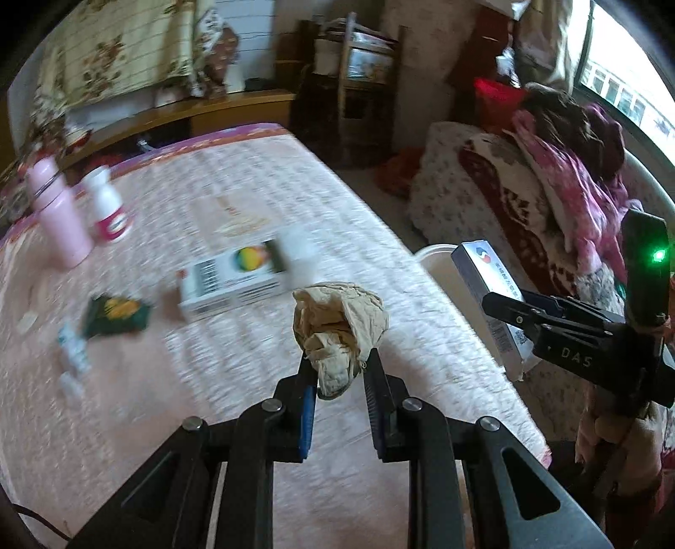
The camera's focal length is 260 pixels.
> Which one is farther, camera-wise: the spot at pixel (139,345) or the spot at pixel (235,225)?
For the spot at pixel (139,345) versus the spot at pixel (235,225), the deeper object is the spot at pixel (235,225).
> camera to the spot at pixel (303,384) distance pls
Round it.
The distance from the camera to the spot at pixel (303,384) is 3 inches.
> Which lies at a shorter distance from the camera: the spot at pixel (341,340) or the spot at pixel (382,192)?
When the spot at pixel (341,340) and the spot at pixel (382,192) are compared by distance to the camera, the closer is the spot at pixel (341,340).
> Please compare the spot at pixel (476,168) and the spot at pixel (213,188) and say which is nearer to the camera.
From the camera's viewpoint, the closer of the spot at pixel (476,168) and the spot at pixel (213,188) is the spot at pixel (213,188).
